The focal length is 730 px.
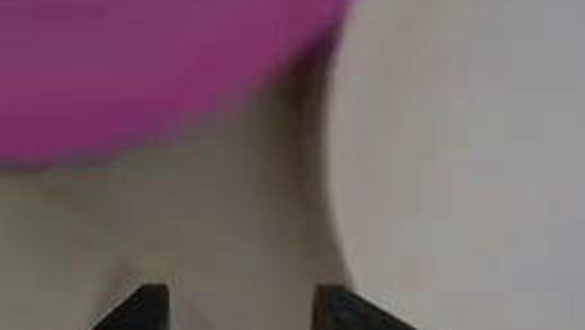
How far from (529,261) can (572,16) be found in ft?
0.240

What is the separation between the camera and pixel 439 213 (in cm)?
22.2

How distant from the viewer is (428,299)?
22.2 centimetres

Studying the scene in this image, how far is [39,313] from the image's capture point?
0.225 meters

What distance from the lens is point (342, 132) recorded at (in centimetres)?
21.1

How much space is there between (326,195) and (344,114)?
0.023 m

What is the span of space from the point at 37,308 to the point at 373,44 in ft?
0.432

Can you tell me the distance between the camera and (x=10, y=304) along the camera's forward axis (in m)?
0.222

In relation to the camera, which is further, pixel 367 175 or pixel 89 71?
pixel 367 175

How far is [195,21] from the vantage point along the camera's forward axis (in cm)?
15.4

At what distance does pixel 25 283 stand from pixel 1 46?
0.343ft

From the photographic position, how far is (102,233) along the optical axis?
22.9 centimetres

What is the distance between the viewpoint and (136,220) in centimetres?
23.2

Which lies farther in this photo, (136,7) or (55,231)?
(55,231)

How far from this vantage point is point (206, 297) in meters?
0.241

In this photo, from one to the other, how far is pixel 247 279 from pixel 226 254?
0.011m

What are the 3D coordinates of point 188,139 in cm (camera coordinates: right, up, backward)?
(-3.4, 0.8, -23.5)

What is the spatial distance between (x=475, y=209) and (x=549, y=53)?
5.0 centimetres

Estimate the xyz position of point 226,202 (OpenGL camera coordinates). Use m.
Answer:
(-0.022, -0.012, -0.240)

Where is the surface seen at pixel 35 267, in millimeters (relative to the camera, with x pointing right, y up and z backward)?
(-82, -33, -224)
